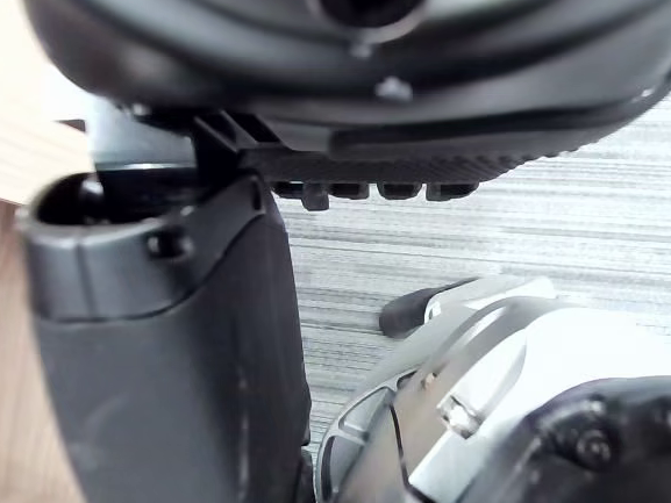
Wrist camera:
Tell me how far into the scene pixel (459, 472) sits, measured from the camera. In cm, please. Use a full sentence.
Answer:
The range from the camera to pixel (459, 472) is 5.8 centimetres.
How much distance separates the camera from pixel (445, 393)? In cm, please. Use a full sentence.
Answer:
The camera sees pixel (445, 393) at a depth of 6.6 centimetres.
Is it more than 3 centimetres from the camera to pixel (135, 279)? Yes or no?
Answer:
yes
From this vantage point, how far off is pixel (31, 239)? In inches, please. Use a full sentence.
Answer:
The range from the camera to pixel (31, 239) is 1.7 inches.
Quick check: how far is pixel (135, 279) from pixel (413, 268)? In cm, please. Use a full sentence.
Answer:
distance from pixel (135, 279) to pixel (413, 268) is roughly 54.7 centimetres
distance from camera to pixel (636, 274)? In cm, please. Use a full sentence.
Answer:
Pixel (636, 274) has a depth from the camera of 50.8 centimetres.
